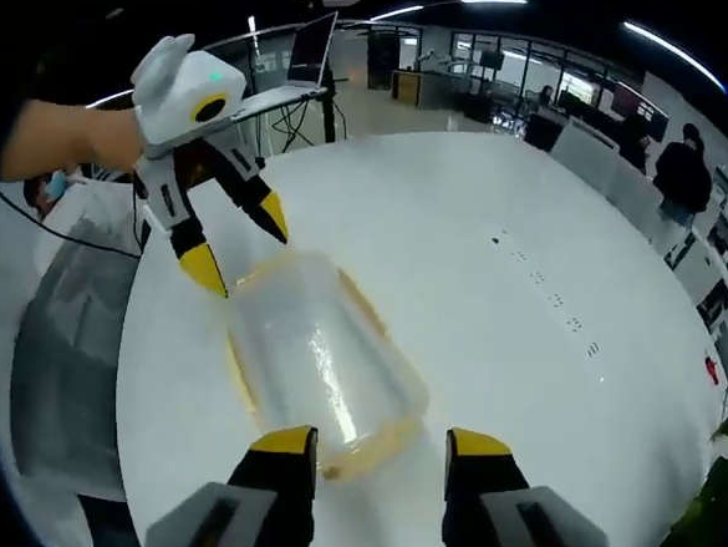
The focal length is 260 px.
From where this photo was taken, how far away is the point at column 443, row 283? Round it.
About 12 in from the camera.
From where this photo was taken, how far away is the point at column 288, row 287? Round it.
About 12 in from the camera.
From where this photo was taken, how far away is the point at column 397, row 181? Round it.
About 19 in from the camera.
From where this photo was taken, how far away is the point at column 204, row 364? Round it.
About 10 in from the camera.
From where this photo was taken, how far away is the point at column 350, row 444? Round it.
About 7 in from the camera.
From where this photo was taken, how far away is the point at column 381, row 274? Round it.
About 13 in from the camera.
